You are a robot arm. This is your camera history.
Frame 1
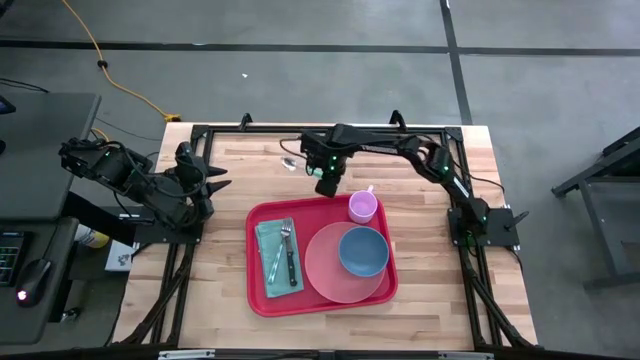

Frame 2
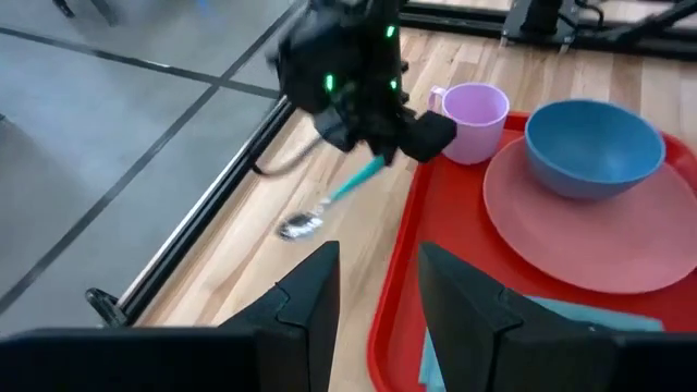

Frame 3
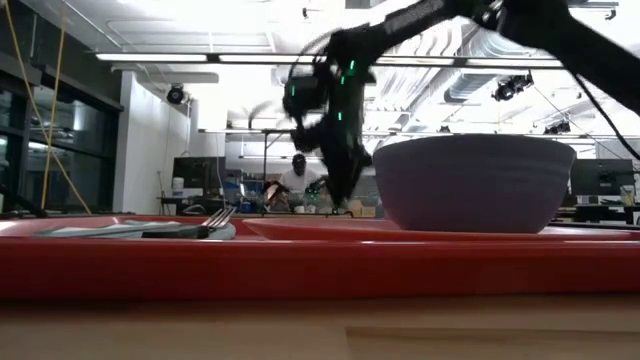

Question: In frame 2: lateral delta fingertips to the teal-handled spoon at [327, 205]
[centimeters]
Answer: 4.6 cm to the left

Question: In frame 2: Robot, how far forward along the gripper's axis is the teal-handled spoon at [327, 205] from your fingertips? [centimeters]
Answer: roughly 38.4 cm

